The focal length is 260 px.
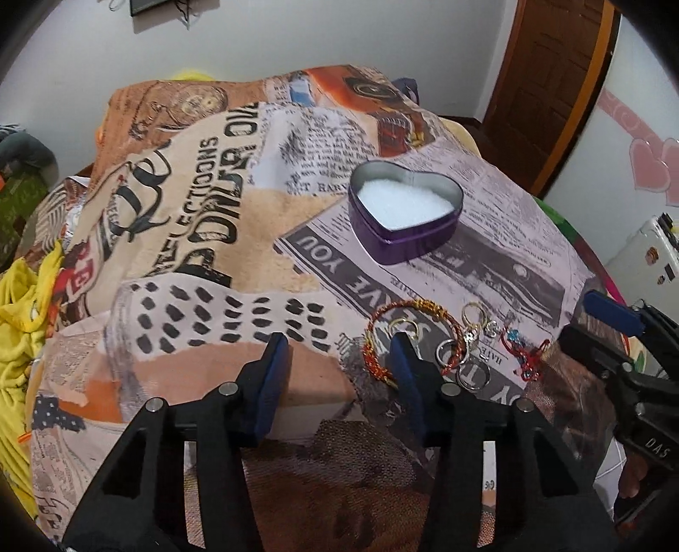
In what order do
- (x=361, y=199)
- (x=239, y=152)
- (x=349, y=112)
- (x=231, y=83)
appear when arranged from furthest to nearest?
(x=231, y=83) > (x=349, y=112) > (x=239, y=152) > (x=361, y=199)

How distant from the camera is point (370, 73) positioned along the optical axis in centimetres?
57.4

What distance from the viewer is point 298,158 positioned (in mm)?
257

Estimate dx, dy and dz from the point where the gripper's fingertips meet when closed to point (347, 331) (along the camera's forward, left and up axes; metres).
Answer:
(0.026, -0.005, -0.001)

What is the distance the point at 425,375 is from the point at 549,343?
13.7 centimetres

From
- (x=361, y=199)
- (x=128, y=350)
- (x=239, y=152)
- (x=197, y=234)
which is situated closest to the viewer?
(x=128, y=350)

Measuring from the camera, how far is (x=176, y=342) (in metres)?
0.120

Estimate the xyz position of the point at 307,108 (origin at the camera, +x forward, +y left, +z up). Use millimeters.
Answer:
(290, 42, 215)

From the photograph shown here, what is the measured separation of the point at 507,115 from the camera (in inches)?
54.88

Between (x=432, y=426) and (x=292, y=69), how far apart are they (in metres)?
1.479

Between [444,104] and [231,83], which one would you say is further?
[444,104]

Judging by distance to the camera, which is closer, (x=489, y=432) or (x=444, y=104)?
(x=489, y=432)

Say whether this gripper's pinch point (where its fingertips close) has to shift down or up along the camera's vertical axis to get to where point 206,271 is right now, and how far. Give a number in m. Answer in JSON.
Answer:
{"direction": "up", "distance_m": 0.036}

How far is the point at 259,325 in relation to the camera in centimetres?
14.1

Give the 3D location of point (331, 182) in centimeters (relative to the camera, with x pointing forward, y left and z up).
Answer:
(25.8, 0.9, 9.4)

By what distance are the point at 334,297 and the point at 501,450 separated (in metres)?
0.136

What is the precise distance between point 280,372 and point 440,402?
0.062m

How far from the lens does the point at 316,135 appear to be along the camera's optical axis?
0.278m

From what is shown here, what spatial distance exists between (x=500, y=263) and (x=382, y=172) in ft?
0.442

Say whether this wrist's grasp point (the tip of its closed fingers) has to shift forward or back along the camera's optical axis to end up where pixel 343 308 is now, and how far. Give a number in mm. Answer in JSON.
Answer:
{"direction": "forward", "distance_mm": 38}

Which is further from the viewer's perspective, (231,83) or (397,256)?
(231,83)

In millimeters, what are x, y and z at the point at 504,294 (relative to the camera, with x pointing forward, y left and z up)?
(171, -125, -16)

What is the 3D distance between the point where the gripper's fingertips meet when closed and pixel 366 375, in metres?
0.027

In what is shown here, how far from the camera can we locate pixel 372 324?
0.161 m

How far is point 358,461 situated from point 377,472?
0.034 feet

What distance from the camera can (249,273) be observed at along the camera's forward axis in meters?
0.175

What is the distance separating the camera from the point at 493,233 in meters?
0.216
